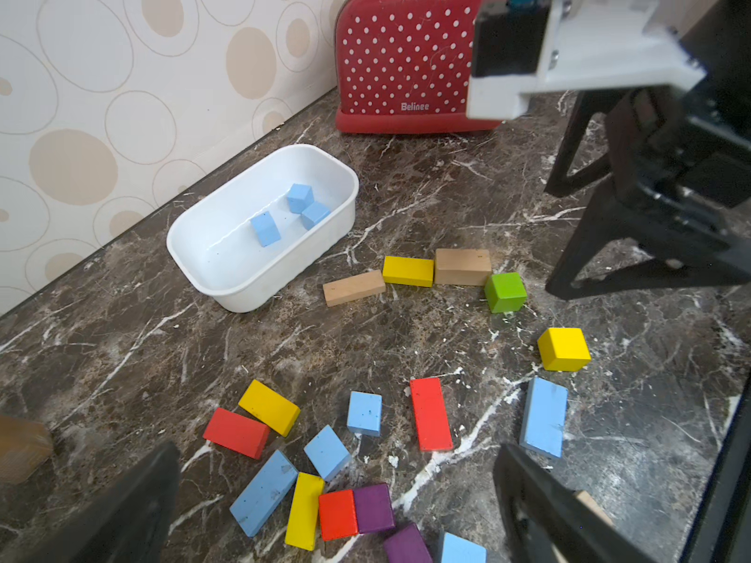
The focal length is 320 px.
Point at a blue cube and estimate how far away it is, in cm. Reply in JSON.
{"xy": [326, 452], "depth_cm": 27.9}
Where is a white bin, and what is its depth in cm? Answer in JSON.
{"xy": [231, 297], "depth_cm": 35.4}
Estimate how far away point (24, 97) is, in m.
0.40
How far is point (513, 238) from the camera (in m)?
0.41
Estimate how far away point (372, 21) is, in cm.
43.2
